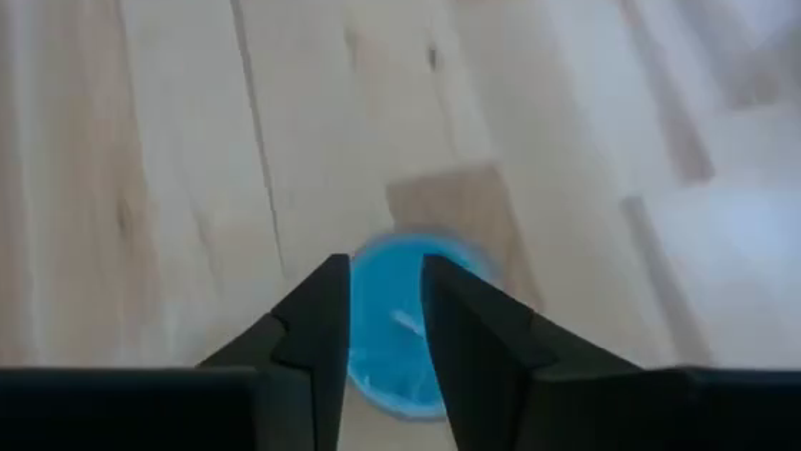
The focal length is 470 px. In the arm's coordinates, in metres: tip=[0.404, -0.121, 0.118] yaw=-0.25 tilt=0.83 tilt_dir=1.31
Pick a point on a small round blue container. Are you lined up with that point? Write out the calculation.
Small round blue container: at (396, 322)
Where the gripper would land if lowered straight down: (380, 310)
Gap right in the image ≈ 0.004 m
Gap up in the image ≈ -0.004 m
Image right, in the arm's axes = (cos(yaw), sin(yaw)) = (cos(-0.25), sin(-0.25)) = (0.969, -0.247)
Image up, in the arm's axes = (-sin(yaw), cos(yaw)) = (0.247, 0.969)
Move = gap right · image right + gap up · image up = 0.004 · (0.969, -0.247) + (-0.004) · (0.247, 0.969) = (0.003, -0.005) m
Target = tip + move = (0.404, -0.121) + (0.003, -0.005) = (0.407, -0.126) m
Distance to move = √(0.003² + (-0.005)²) = 0.006 m
Lined up (within 0.02 m)? 0.006 < 0.02, so yes
